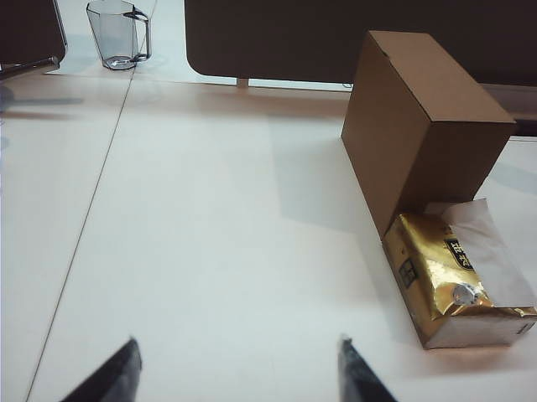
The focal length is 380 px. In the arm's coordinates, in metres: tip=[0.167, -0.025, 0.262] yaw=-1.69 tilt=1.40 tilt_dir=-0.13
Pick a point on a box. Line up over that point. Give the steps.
Box: at (419, 126)
Spot straight below the gripper: below the picture
Offset right in the picture ≈ 0.156 m
Offset up in the picture ≈ 0.300 m
Picture right, in the arm's axes = (cos(yaw), sin(yaw)) = (cos(-1.69), sin(-1.69)) = (-0.119, -0.993)
Picture up, in the arm's axes = (-sin(yaw), cos(yaw)) = (0.993, -0.119)
Move = offset right * picture right + offset up * picture up = 0.156 * (-0.119, -0.993) + 0.300 * (0.993, -0.119) = (0.279, -0.191) m
Target = tip + move = (0.167, -0.025) + (0.279, -0.191) = (0.446, -0.216) m
Distance to move = sqrt(0.279^2 + (-0.191)^2) = 0.338 m
Lined up before moving (within 0.02 m)? 0.338 >= 0.02, so no
